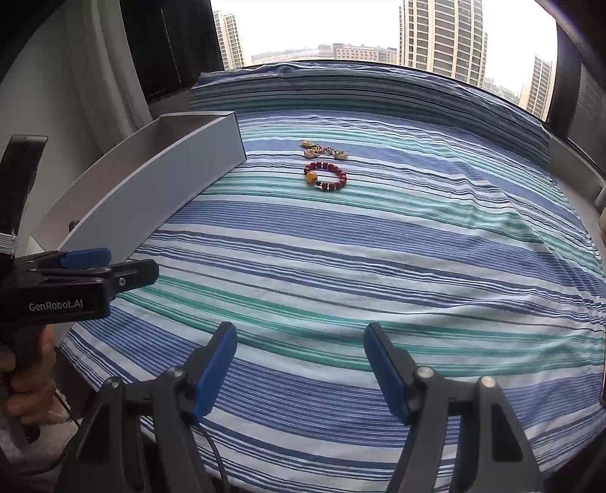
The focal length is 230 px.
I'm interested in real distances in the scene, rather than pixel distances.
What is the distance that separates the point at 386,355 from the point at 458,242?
24.0cm

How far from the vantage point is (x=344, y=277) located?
238 millimetres

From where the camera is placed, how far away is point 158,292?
248 mm

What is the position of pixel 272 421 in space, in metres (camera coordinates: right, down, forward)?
(-0.023, 0.133, 0.162)

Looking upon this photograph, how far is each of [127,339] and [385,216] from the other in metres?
0.36

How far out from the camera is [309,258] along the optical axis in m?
0.26

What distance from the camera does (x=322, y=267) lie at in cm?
24.8

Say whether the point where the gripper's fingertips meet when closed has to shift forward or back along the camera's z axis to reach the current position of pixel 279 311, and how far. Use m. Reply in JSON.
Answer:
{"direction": "forward", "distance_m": 0.093}

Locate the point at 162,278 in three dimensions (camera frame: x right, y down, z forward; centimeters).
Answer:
(-17.5, 2.0, 26.0)

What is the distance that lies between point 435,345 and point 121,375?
338 millimetres

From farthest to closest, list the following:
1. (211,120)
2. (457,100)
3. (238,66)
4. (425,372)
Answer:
(238,66)
(457,100)
(211,120)
(425,372)

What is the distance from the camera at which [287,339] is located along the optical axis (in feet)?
0.67

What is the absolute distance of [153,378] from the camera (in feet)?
0.61

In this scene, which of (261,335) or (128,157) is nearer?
(261,335)

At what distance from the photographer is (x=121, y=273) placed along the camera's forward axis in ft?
0.37

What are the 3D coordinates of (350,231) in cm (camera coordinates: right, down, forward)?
(6.2, -3.8, 27.3)

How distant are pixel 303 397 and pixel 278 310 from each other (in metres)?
0.09

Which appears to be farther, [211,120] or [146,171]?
[211,120]

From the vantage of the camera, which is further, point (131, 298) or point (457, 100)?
point (457, 100)

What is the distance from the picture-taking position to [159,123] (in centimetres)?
44.2

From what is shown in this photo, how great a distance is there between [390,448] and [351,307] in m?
0.14

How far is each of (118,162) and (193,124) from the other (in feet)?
0.78

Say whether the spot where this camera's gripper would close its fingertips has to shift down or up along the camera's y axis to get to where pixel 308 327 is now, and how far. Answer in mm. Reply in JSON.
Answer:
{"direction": "down", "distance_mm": 23}

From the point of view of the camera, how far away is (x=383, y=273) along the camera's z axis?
235mm

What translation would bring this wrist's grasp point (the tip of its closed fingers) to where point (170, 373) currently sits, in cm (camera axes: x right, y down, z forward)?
(-5.1, 0.7, -5.6)

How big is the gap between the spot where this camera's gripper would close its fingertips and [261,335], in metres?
0.09

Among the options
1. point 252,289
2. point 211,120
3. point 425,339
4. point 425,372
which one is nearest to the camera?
point 425,372
